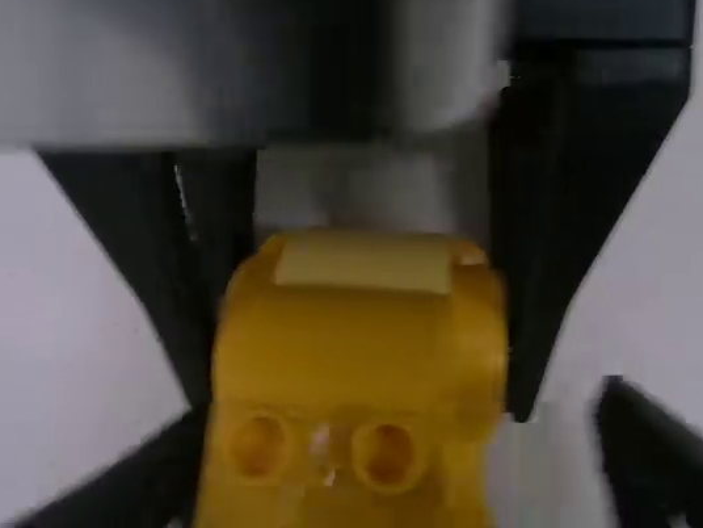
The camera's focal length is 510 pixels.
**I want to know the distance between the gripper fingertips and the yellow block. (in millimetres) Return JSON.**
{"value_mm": 25}

